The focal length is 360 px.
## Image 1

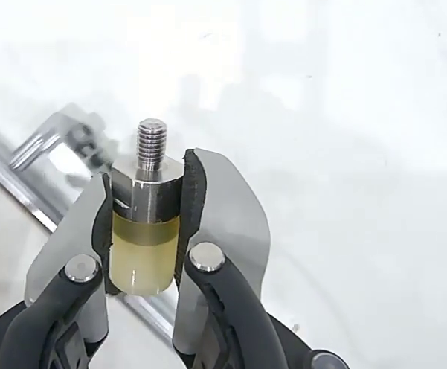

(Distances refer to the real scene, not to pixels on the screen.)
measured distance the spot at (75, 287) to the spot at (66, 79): 118 mm
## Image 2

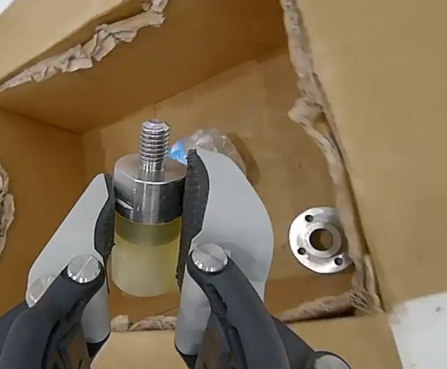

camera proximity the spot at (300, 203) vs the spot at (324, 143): the spot at (324, 143)
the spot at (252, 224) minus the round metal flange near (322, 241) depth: -250 mm
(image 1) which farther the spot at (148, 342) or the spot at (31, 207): the spot at (148, 342)
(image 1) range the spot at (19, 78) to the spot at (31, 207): 64 mm
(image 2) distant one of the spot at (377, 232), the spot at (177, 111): the spot at (177, 111)
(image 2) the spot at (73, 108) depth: 384 mm
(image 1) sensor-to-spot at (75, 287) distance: 70 mm
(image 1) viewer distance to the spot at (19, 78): 154 mm
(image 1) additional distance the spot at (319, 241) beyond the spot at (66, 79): 31 mm
